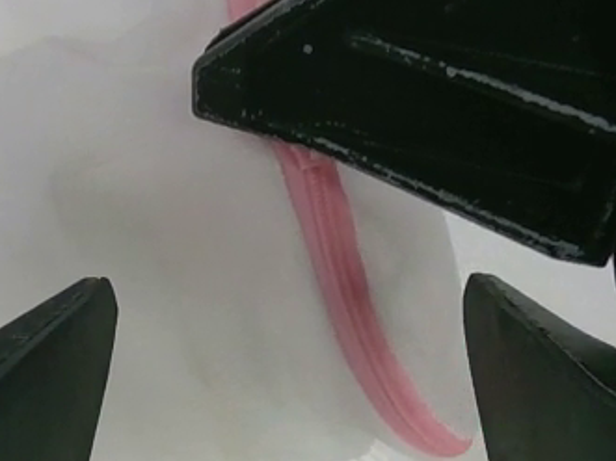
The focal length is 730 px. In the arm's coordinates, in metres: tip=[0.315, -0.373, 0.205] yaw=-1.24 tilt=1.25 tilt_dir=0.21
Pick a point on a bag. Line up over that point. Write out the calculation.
Bag: pixel (285, 285)
Spot straight below the gripper: (141, 388)
Offset right in the image ≈ 0.064 m
Offset up in the image ≈ 0.051 m
Image right, in the arm's axes = (cos(yaw), sin(yaw)) = (cos(-1.24), sin(-1.24)) = (0.325, -0.946)
Image up, in the arm's axes = (-sin(yaw), cos(yaw)) = (0.946, 0.325)
Move = offset right × image right + offset up × image up = 0.064 × (0.325, -0.946) + 0.051 × (0.946, 0.325) = (0.069, -0.044) m
Target = tip + move = (0.315, -0.373) + (0.069, -0.044) = (0.384, -0.417) m
Length of the move = √(0.069² + (-0.044)²) = 0.082 m
Lined up already (within 0.02 m)? 0.082 ≥ 0.02, so no
